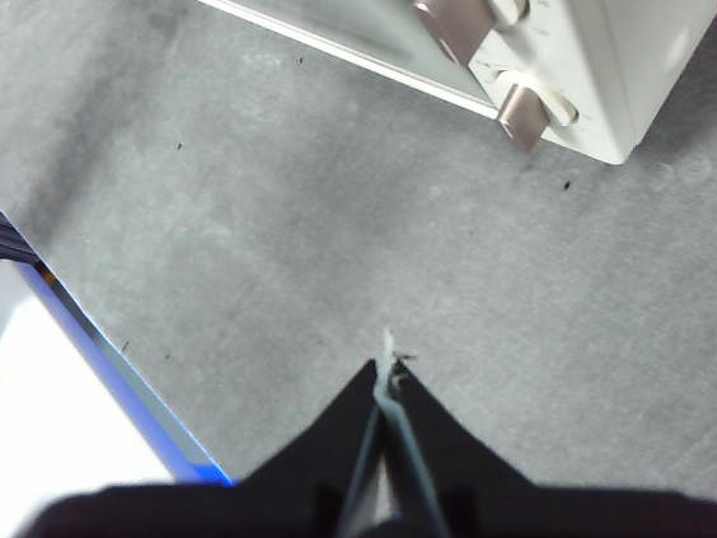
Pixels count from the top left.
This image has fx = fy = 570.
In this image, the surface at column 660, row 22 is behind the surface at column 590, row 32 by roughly 3 cm.
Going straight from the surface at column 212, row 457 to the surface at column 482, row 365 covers 19 cm.
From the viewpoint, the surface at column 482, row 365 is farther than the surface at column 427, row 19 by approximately 13 cm.
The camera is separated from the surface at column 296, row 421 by 35 cm.
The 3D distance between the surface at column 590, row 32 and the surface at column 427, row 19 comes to 5 cm.
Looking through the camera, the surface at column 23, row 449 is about 47 cm away.
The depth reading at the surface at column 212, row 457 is 37 cm.
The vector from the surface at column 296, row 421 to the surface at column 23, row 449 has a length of 27 cm.
